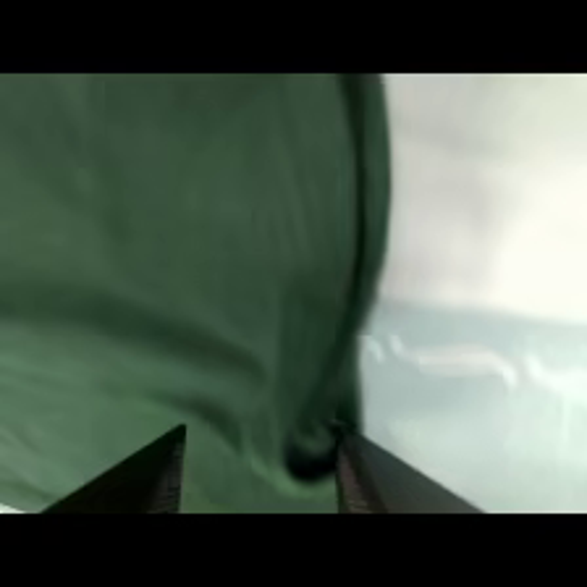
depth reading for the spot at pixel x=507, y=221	14.7 cm.
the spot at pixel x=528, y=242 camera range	14.8 cm.
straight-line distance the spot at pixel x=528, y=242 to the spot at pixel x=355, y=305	5.4 cm.
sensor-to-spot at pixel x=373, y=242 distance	16.9 cm.
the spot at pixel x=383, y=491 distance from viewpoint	14.7 cm.
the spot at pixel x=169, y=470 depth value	16.9 cm.
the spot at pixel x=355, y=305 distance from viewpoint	18.6 cm.
